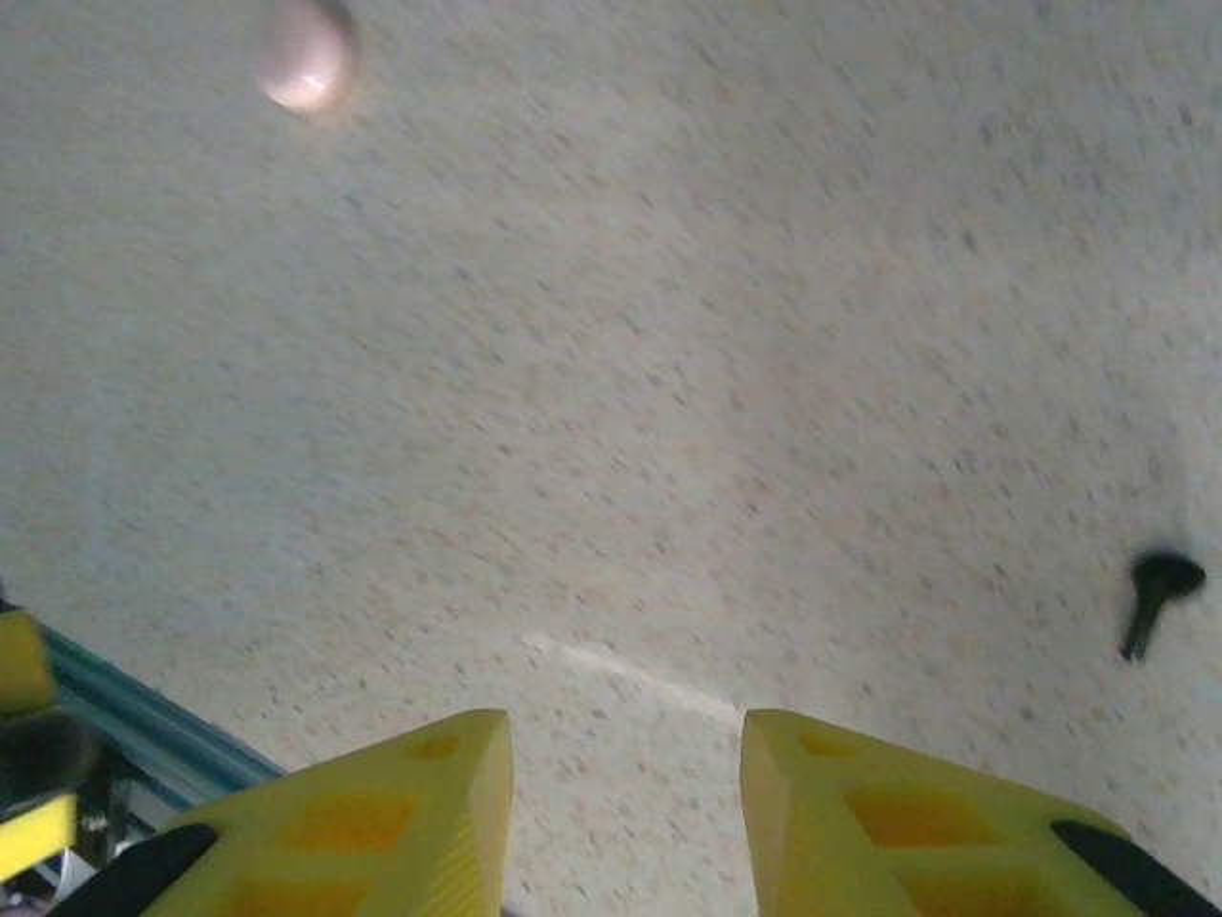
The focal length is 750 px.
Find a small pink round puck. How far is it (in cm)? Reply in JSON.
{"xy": [312, 56], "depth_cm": 31.7}
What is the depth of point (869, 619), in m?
0.243
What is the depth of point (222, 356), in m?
0.379
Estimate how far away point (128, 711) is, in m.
0.437
